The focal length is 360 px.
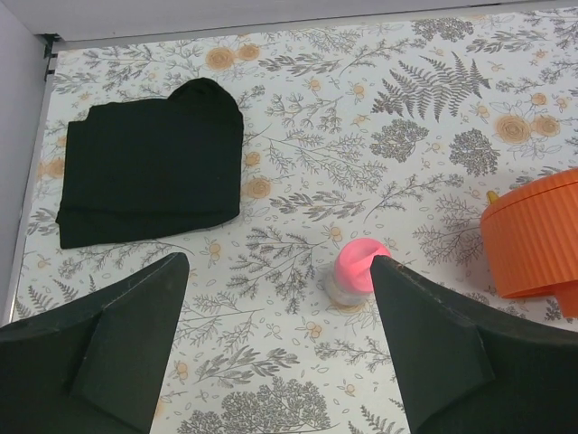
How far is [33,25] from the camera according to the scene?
0.51 meters

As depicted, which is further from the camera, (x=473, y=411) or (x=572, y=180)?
(x=572, y=180)

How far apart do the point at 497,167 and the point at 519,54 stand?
0.564 feet

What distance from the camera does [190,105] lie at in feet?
1.45

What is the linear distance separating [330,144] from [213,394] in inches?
12.26

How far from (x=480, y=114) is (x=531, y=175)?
0.10 metres

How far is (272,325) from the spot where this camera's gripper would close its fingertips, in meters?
0.25

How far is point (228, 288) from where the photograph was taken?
392 mm

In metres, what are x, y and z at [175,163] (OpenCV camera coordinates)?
(-0.126, -0.068, 0.421)

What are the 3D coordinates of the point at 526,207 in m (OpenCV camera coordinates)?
(0.202, -0.011, 0.289)

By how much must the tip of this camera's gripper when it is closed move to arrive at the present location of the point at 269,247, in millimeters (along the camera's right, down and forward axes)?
(-13, 13, 254)

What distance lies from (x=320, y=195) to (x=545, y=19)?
39.9 cm

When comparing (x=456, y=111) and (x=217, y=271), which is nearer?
(x=217, y=271)

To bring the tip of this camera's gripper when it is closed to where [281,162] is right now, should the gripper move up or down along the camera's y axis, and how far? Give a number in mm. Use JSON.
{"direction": "up", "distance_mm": 89}

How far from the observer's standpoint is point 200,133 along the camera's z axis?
16.97 inches

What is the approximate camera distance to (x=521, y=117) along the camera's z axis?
0.43m

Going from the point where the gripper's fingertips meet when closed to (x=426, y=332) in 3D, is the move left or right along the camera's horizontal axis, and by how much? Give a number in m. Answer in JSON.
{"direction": "right", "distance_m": 0.041}

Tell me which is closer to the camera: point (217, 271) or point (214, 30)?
point (217, 271)

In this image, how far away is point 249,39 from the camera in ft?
1.62

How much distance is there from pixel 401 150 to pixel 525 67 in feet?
0.68

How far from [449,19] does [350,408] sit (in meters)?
0.51

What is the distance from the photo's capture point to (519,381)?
58mm

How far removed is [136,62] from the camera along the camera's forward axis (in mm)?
493

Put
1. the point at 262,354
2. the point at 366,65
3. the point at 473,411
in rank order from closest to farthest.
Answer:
the point at 473,411 → the point at 262,354 → the point at 366,65

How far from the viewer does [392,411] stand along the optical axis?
34.7 cm

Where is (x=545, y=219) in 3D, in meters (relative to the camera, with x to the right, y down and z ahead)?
(0.209, -0.001, 0.276)

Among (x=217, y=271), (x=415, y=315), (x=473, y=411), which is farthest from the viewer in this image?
(x=217, y=271)
